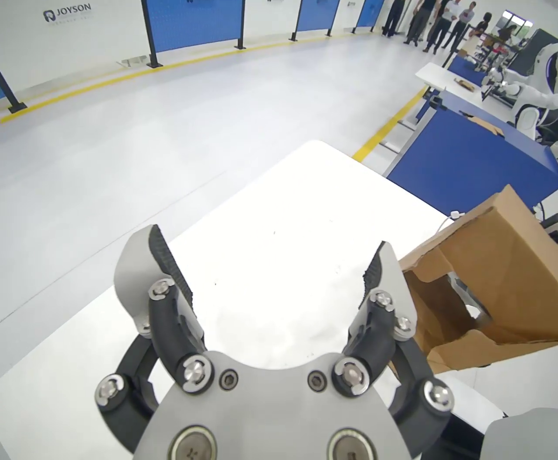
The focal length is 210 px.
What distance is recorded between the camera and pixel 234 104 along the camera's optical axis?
6.856 ft

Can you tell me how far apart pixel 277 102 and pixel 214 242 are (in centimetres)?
233.7

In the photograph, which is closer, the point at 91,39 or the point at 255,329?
the point at 255,329

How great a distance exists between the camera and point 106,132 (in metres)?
1.585

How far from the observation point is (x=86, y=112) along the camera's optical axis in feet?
5.510

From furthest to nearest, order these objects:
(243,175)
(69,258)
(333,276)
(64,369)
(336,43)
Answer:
(336,43) → (243,175) → (69,258) → (333,276) → (64,369)

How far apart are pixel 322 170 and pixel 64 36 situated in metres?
2.612

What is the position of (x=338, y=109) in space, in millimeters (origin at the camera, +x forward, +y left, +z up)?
(2399, -783, 1484)

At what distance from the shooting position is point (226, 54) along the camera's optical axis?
2.763 metres

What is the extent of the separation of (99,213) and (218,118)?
1311mm

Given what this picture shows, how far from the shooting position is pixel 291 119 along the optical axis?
2.110 metres

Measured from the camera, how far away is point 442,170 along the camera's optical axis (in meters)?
0.970

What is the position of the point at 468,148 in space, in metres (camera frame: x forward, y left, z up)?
(0.856, -0.866, 0.381)

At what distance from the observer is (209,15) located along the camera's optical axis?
2360 mm

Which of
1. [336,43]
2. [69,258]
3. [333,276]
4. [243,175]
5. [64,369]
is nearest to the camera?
[64,369]

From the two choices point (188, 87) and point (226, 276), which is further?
point (188, 87)

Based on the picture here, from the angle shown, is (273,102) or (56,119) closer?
(56,119)

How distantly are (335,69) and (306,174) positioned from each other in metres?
3.538

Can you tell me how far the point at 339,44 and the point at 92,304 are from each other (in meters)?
5.602

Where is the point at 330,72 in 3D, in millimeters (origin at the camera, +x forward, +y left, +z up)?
(2984, -872, 2409)

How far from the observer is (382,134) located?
2.252 metres

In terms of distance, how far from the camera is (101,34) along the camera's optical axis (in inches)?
67.80

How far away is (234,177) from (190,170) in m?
0.324
